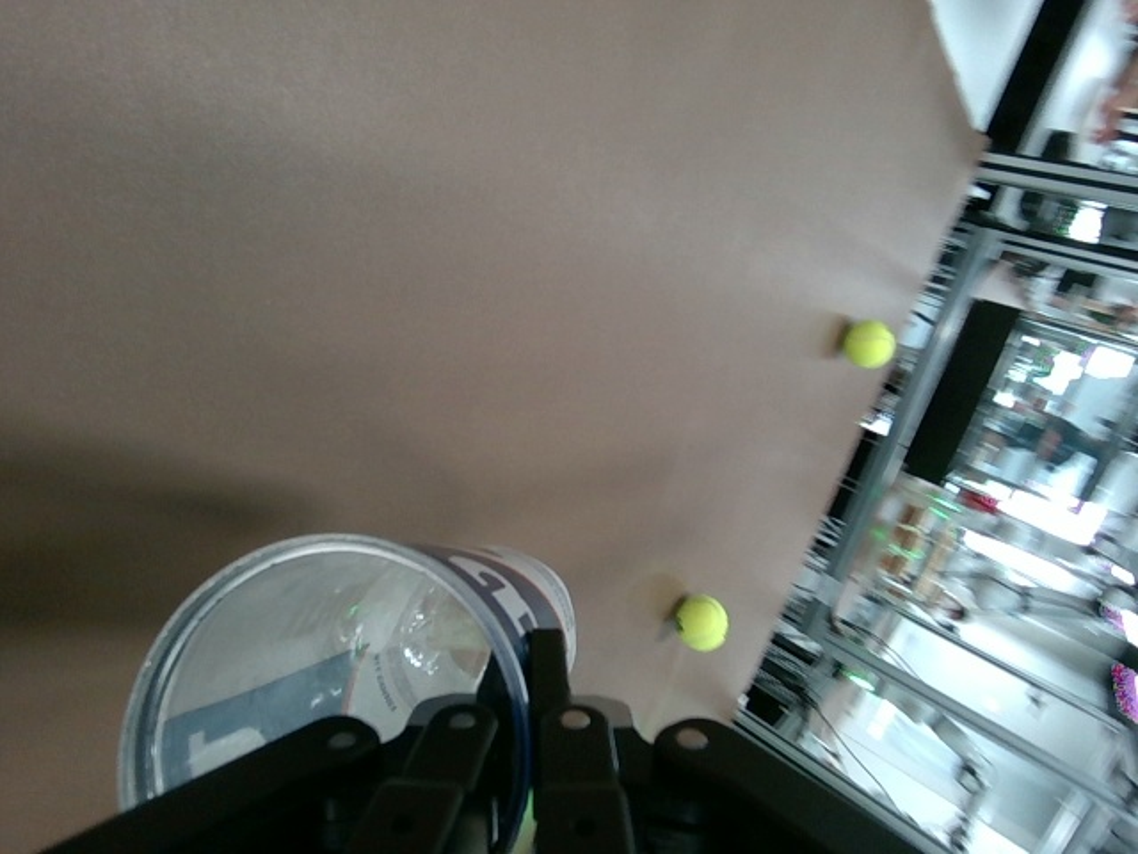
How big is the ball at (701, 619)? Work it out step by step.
Real size ~ 7.0 cm
Endpoints: (701, 595), (701, 650)
Size in pixels = 650 - 595 = 55 px
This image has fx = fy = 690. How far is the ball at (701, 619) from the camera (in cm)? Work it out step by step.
Depth = focal length * real size / size in pixels = 690 * 7.0 / 55 = 87.8 cm
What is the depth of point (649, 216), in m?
0.48
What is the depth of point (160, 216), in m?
0.25
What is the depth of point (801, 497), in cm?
117.2
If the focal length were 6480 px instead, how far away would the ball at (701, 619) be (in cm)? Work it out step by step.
Depth = focal length * real size / size in pixels = 6480 * 7.0 / 55 = 824.7 cm
